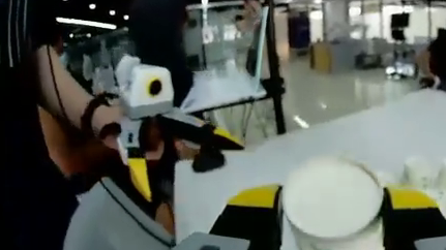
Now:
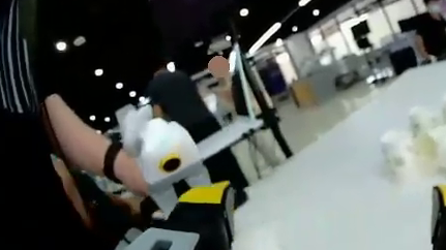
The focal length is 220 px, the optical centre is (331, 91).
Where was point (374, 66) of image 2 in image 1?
[398, 59]
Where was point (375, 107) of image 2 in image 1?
[381, 115]
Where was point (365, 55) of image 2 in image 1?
[395, 45]
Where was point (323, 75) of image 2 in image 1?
[347, 48]
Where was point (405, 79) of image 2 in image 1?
[421, 96]
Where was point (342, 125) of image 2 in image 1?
[342, 120]
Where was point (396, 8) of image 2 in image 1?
[442, 15]
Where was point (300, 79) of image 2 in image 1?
[325, 41]
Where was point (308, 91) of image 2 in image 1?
[328, 57]
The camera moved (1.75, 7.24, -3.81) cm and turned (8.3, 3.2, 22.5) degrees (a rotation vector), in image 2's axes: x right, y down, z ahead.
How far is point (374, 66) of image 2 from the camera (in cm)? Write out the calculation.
Match in image 1: (398, 59)
Lens distortion: small
With the camera's turn undone = (398, 59) rotated by (-8.3, -3.2, -22.5) degrees = (373, 70)
Shift in y = 70 - 66 = 4 px, too small to triangulate
Estimated depth ≈ 545.0 cm
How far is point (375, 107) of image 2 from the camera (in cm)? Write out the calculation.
Match in image 1: (381, 115)
Lens distortion: small
With the camera's turn undone = (381, 115) rotated by (-8.3, -3.2, -22.5) degrees = (381, 128)
Shift in y = 128 - 107 = 21 px
Pixels from centre = 128 - 91 = 37 px
Depth = (focal length × move down - pixels from centre × move ahead) / shift = (220 × 7.24 - 37 × (-3.81)) / 21 = (1592.8 - (-140.97)) / 21 = 1733.77 / 21 = 82.6 cm
